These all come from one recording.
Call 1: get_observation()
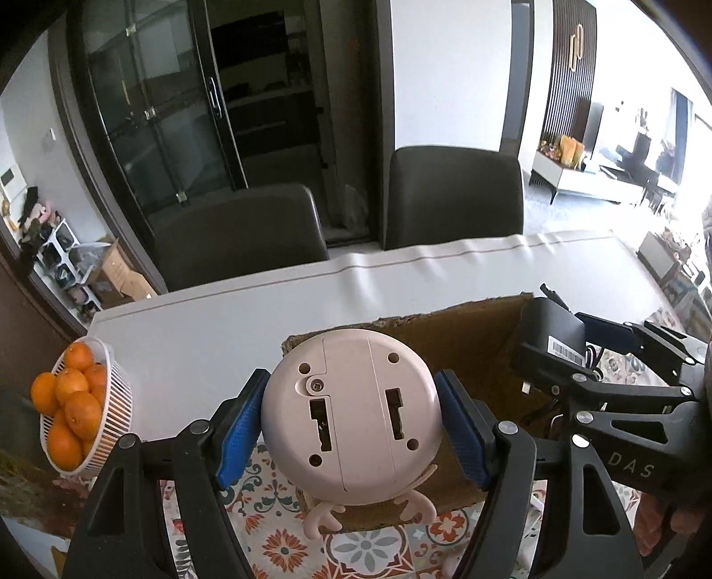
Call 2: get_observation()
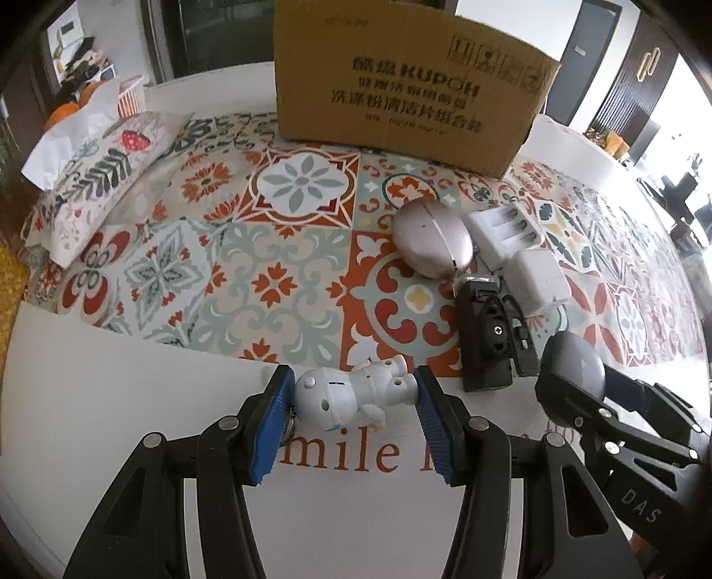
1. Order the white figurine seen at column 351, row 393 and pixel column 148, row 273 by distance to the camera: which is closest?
The white figurine seen at column 351, row 393
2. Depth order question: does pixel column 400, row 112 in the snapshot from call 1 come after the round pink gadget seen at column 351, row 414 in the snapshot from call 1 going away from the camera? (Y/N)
Y
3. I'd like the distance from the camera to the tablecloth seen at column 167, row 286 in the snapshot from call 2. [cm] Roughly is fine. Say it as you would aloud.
Sixteen centimetres
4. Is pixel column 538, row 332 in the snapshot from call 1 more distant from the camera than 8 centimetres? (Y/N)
Y
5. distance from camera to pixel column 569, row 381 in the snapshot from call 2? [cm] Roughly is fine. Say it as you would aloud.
Ten centimetres
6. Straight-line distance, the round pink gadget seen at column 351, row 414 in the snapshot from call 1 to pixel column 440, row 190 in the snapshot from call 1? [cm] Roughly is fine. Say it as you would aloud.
Sixty-four centimetres
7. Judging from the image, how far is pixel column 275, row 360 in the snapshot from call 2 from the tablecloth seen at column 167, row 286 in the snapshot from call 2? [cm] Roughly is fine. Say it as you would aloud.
Ten centimetres
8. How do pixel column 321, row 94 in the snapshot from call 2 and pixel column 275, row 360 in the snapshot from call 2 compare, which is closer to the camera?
Pixel column 275, row 360 in the snapshot from call 2
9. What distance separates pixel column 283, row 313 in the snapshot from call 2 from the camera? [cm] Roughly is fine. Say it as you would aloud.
Sixteen centimetres
